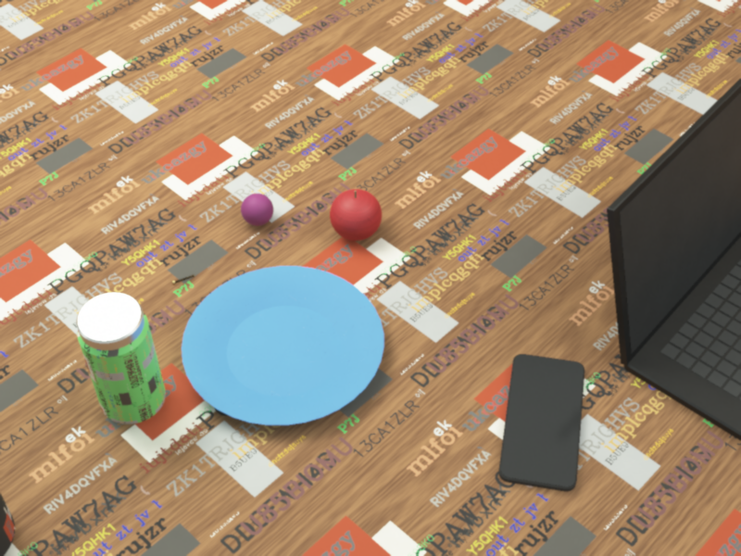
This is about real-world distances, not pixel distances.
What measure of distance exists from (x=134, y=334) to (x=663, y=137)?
76.5 centimetres

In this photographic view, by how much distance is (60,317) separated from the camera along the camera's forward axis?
4.049ft

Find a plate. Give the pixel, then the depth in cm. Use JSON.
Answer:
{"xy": [282, 345], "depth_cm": 120.0}

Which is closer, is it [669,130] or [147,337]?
[147,337]

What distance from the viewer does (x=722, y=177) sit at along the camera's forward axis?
1206mm

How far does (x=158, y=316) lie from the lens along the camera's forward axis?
1.234m

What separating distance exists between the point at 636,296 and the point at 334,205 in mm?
369

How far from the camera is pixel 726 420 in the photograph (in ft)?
3.678

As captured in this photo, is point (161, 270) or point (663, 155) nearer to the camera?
point (663, 155)

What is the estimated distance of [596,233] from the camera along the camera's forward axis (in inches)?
51.85

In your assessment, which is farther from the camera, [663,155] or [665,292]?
[665,292]

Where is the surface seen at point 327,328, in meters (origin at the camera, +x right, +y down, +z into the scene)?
(-0.048, 0.057, 1.216)

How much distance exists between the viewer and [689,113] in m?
1.464

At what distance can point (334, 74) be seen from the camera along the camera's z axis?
1.525m

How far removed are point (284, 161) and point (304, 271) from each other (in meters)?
0.212

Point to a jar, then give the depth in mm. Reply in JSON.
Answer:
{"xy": [120, 358], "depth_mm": 1049}

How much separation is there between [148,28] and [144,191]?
349mm

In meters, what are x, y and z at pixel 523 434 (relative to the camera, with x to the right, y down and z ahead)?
(0.158, 0.161, 1.116)

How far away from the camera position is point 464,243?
4.288 ft
